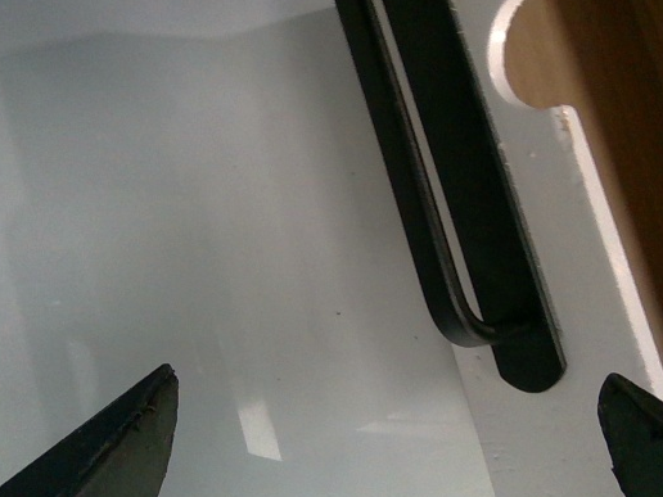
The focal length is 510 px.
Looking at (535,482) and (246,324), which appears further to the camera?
(246,324)

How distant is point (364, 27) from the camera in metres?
0.18

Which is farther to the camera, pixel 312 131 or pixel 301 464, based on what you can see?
pixel 312 131

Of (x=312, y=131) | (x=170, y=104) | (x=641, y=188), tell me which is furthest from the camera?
(x=312, y=131)

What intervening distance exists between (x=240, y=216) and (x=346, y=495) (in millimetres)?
181

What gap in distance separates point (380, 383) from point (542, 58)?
0.21 metres

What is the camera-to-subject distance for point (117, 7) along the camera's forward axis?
12.42 inches

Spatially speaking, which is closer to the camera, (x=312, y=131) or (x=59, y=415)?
(x=59, y=415)

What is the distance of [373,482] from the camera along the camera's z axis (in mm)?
311

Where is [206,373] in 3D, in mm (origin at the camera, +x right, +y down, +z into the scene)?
(-70, 69, 283)

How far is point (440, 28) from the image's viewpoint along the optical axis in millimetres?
188

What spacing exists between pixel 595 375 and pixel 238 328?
0.20 meters

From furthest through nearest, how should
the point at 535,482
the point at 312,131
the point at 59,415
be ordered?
1. the point at 312,131
2. the point at 59,415
3. the point at 535,482

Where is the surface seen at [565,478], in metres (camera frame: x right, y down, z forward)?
(0.082, 0.080, 0.171)

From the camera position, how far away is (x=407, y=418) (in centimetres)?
33.4

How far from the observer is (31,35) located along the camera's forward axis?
289 millimetres

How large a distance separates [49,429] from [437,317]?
198mm

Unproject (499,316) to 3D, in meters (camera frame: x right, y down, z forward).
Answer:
(0.059, 0.024, 0.178)

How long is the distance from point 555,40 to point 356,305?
0.20m

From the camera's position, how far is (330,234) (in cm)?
34.3

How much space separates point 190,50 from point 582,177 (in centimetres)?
26.3

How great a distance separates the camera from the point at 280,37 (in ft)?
1.20

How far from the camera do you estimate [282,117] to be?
1.145ft
